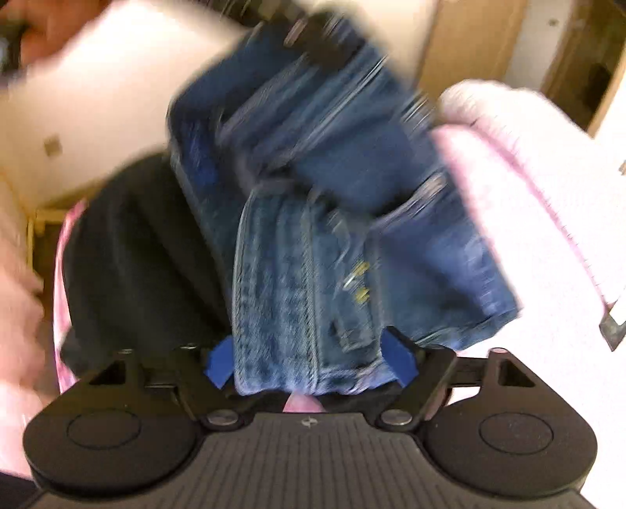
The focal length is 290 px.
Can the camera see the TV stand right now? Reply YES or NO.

NO

Estimate the distance from the camera to the black garment near column 137, row 255. (in cm) Digits only.

17.7

The surface at column 140, row 82 from the surface at column 473, row 53, distance (cm)? Digits only.

170.8

